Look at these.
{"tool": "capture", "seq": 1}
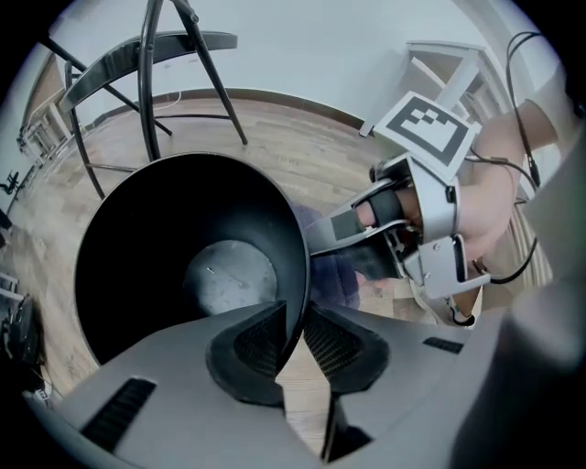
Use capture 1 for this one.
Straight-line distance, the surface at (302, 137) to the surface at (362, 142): 45.5 cm.
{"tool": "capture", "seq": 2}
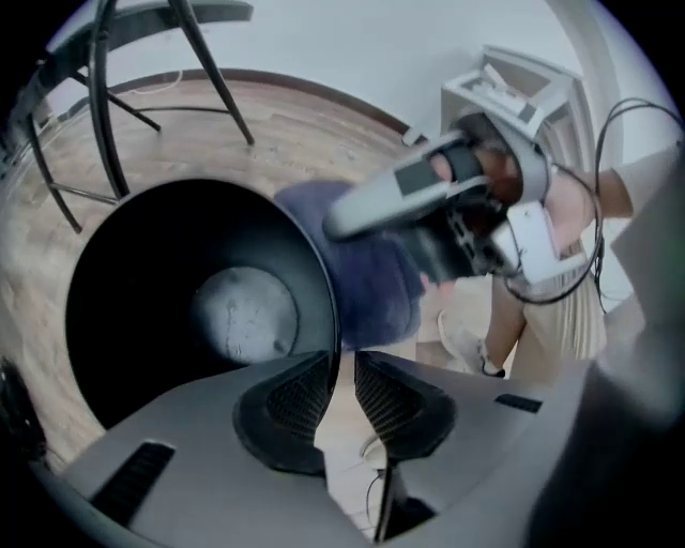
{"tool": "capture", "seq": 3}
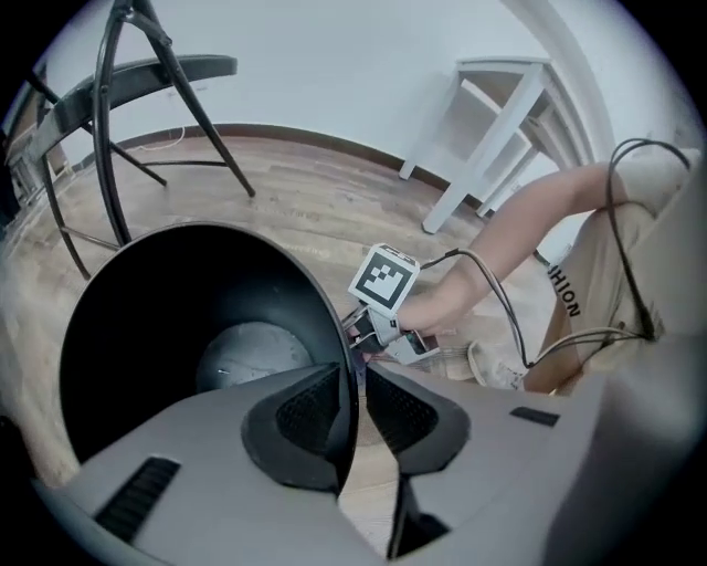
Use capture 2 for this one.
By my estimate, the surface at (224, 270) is 13.4 cm from the camera.
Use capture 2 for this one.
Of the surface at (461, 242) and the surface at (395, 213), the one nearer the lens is the surface at (395, 213).
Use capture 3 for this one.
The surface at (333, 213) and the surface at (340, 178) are 27.7 cm apart.
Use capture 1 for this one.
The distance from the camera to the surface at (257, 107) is 70.5 cm.
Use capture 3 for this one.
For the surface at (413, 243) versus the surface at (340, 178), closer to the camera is the surface at (413, 243).
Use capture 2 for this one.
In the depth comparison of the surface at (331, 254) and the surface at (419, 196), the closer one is the surface at (419, 196).
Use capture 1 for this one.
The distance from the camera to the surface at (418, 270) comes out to 8.2 cm.
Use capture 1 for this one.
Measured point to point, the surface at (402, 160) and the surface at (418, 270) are 8.1 cm apart.
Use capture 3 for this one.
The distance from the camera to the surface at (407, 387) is 7.3 cm.
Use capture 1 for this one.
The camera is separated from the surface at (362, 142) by 76.3 cm.
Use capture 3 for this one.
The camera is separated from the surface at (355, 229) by 52.5 cm.
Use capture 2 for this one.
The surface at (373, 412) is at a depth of 8.1 cm.
